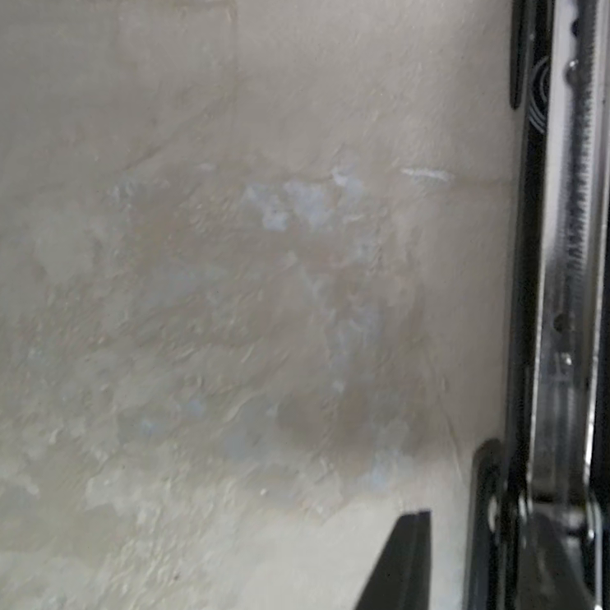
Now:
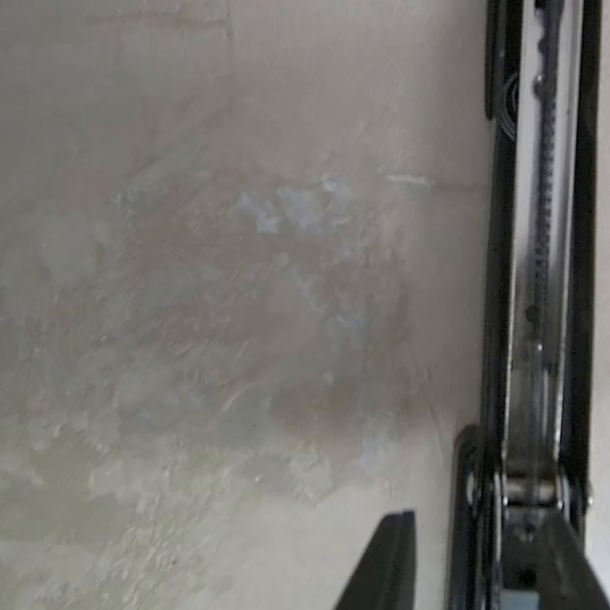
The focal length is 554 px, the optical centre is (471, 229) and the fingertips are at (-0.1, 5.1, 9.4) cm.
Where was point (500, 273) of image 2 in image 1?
[526, 277]
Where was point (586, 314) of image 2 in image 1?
out of view
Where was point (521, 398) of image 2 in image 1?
[548, 414]
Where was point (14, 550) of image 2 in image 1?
[9, 561]
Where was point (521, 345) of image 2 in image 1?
[549, 357]
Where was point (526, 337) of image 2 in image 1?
[554, 348]
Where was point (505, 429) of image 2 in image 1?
[530, 449]
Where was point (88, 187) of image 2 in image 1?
[84, 179]
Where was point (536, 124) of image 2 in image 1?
[568, 114]
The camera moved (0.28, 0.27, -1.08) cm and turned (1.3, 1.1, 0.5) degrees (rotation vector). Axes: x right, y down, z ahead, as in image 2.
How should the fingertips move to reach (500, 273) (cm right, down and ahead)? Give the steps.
Same point in image 1: (526, 277)
Lens distortion: small
Without the rotation = (526, 277) rotated by (-1.3, -1.1, -0.5) degrees = (516, 289)
Parallax in x = 516 − 500 = 16 px
Pixels from centre = 516 − 471 = 45 px
Depth = (focal length × move right − pixels from centre × move ahead) / parallax = (554 × 0.28 − 45 × (-1.08)) / 16 = (155.12 − (-48.6)) / 16 = 203.72 / 16 = 12.7 cm
Right of the camera = (x − centre x) × depth / focal length = (500 − 471) × 12.7 / 554 = 0.7 cm
Down from the camera = (y − centre y) × depth / focal length = (273 − 229) × 12.7 / 554 = 1.0 cm
Offset = (right, down, depth) − fingertips = (0.7, 1.0, 12.7) − (-0.1, 5.1, 9.4) = (0.8, -4.1, 3.3) cm
Would the fingertips close on that exact spot? no
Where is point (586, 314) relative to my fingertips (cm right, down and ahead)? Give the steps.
Same point in image 1: out of view, so can't triangulate
Depth ≈ 12.2 cm
Right of the camera ≈ 2.5 cm
Down from the camera ≈ 1.7 cm
Offset = (right, down, depth) − fingertips = (2.5, 1.7, 12.2) − (-0.1, 5.1, 9.4) = (2.6, -3.4, 2.8) cm
Would the fingertips close on that exact spot? no
